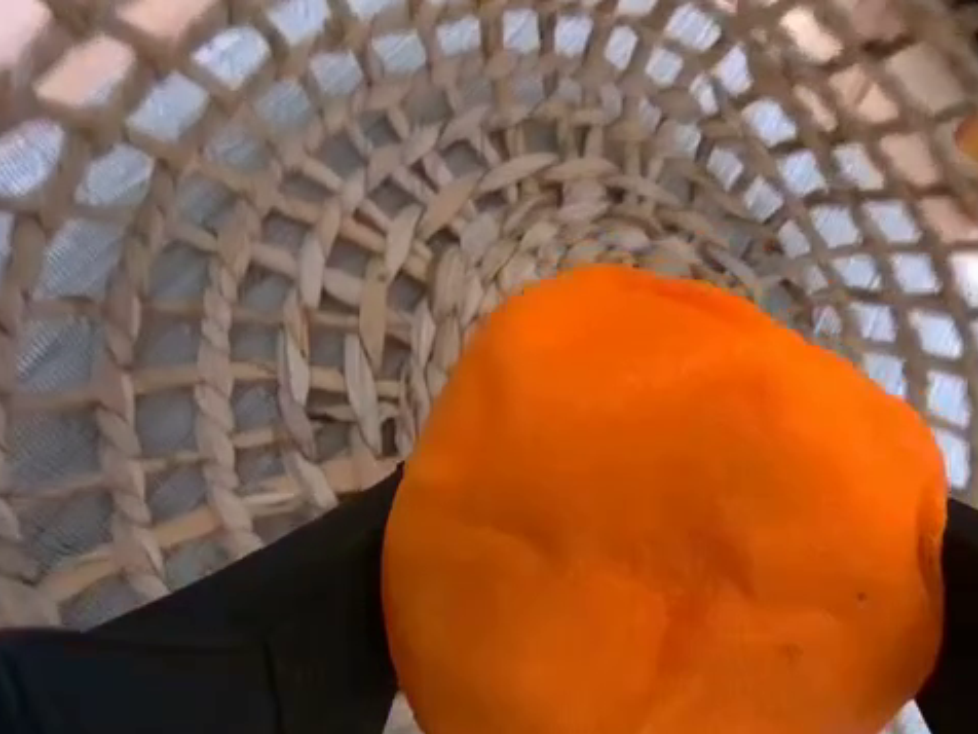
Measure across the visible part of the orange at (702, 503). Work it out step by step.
True span ≈ 6.6 cm
Edge pixels: (395, 503), (944, 503)
Apparent span = 944 - 395 = 549 px
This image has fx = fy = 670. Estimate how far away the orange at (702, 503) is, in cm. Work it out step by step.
Depth = focal length × true span / apparent span = 670 × 6.6 / 549 = 8.1 cm
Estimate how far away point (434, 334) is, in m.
0.190
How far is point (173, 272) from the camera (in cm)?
16.5
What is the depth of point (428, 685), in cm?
7.4
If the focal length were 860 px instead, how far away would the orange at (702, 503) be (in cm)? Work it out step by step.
Depth = focal length × true span / apparent span = 860 × 6.6 / 549 = 10.3 cm
